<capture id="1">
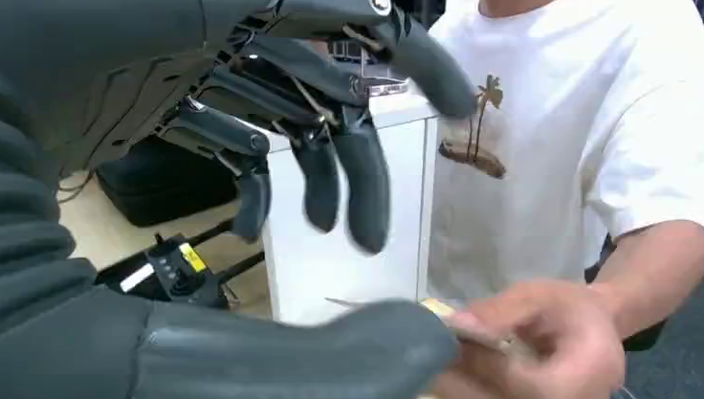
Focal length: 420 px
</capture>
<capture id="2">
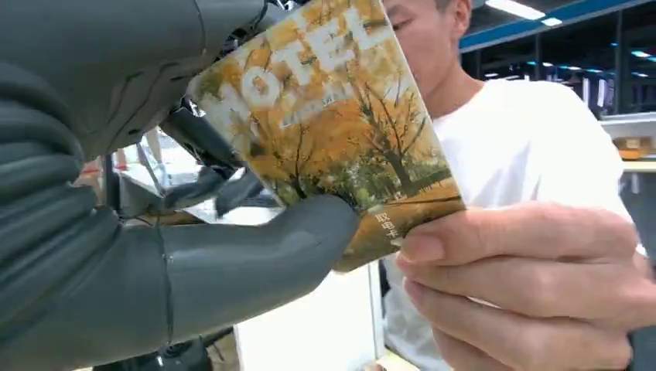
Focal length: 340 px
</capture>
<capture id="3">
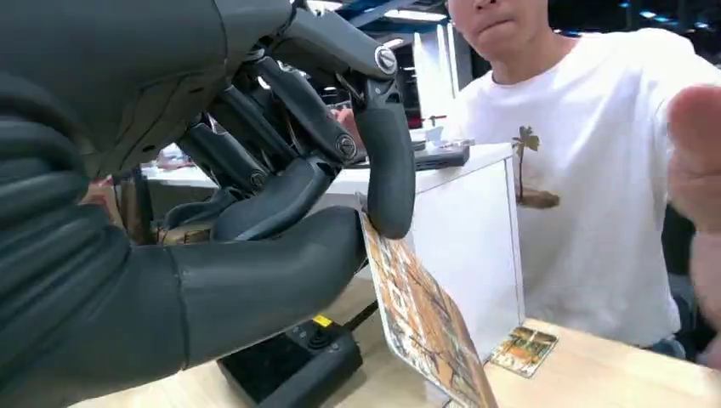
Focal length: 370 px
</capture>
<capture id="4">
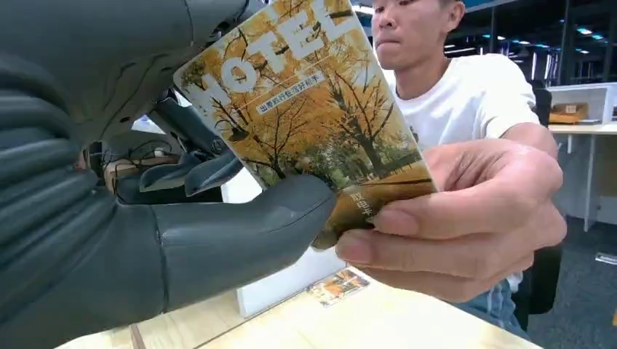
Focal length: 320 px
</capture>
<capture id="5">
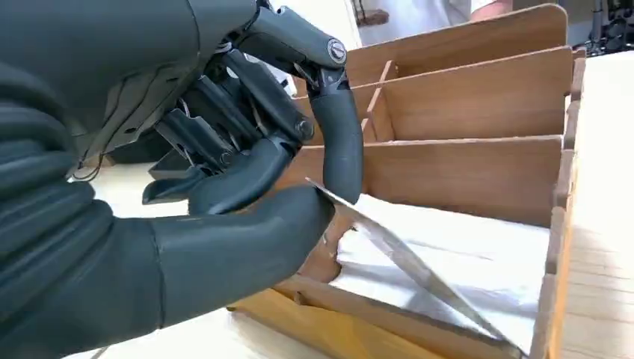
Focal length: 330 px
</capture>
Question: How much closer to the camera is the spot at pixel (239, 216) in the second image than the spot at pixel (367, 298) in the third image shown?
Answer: 12.4 in.

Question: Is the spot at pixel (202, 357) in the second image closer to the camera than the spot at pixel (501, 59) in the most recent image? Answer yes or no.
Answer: No.

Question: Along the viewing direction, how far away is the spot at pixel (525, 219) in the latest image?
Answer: ~6.4 in.

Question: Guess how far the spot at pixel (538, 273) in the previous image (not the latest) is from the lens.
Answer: ~29.9 in.

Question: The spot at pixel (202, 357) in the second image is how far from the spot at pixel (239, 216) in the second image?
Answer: ~9.2 in.

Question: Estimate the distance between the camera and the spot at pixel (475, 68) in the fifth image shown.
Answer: ~7.0 in.

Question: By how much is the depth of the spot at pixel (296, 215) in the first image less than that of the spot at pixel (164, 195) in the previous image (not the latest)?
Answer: 17.4 in.

